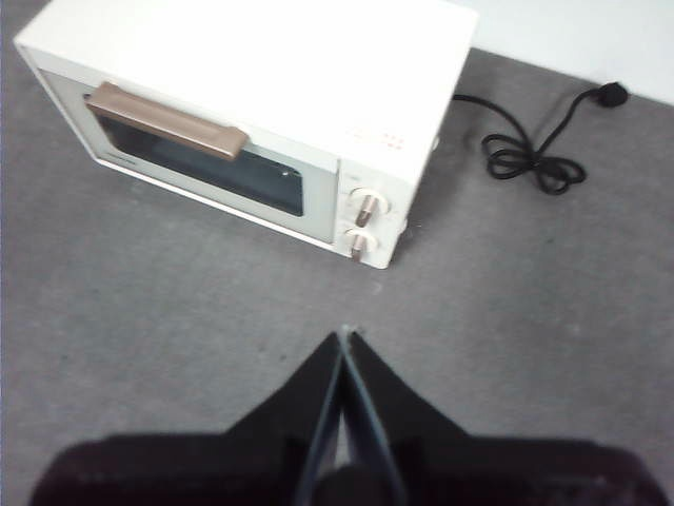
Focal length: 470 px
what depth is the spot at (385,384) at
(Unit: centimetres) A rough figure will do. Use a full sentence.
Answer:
The distance from the camera to the spot at (385,384) is 10cm.
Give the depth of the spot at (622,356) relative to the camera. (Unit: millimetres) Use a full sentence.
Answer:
Measured from the camera, the spot at (622,356) is 528mm away.
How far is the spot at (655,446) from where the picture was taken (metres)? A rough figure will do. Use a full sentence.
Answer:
The spot at (655,446) lies at roughly 0.49m from the camera.
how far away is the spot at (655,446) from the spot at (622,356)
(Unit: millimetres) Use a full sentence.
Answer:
The straight-line distance between the spot at (622,356) and the spot at (655,446) is 94mm.
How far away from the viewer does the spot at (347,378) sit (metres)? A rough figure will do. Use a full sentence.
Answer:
Relative to the camera, the spot at (347,378) sits at a depth of 0.12m.
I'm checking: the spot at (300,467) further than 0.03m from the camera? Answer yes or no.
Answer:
yes
